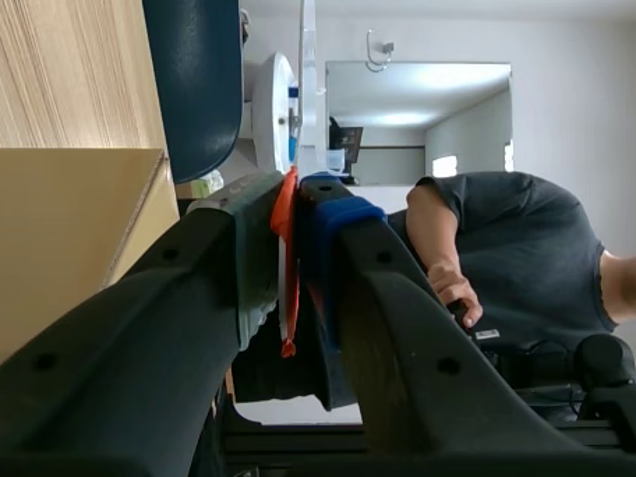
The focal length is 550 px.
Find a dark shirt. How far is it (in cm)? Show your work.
Position in the image: (530, 251)
Edge pixels: (494, 172), (559, 342)
Size in pixels = √((559 − 494)² + (342 − 172)²) = 182 px
True size ≈ 35.6 cm
Distance from the camera = focal length × true size ÷ size in pixels = 550 × 35.6 ÷ 182 = 107.6 cm
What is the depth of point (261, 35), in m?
2.76
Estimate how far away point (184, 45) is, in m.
0.55
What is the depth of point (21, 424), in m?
0.05
